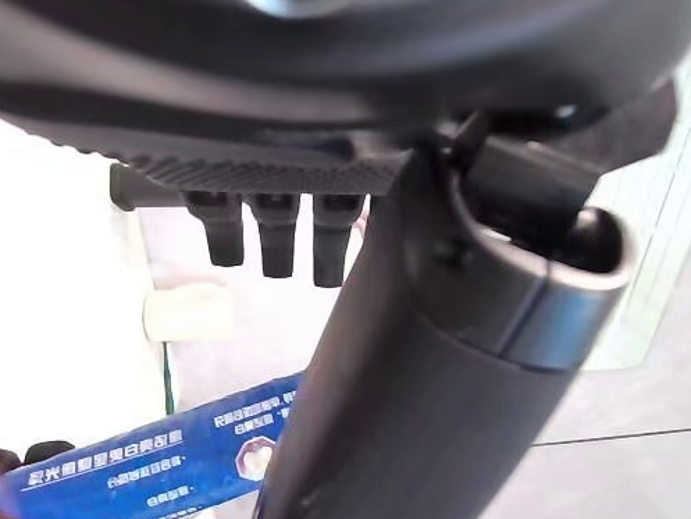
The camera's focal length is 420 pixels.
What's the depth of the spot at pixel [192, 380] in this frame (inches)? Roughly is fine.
27 inches.
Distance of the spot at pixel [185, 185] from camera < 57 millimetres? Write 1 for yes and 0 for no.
0
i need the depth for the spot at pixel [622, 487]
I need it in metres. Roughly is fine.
0.85 metres.
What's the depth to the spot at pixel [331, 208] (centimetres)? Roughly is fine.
14 centimetres.
